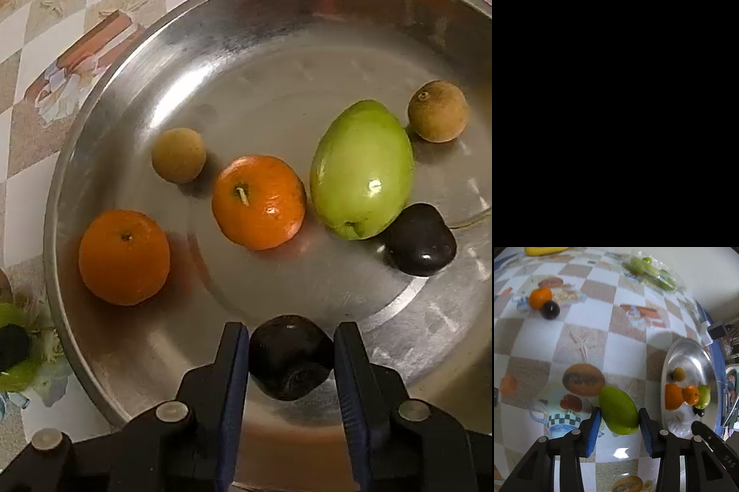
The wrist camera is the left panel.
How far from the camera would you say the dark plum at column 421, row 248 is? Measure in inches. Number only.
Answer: 5.5
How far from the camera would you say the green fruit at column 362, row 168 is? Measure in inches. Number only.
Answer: 5.3
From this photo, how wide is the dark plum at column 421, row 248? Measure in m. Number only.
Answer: 0.025
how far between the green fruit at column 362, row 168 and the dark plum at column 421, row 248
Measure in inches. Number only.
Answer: 1.4
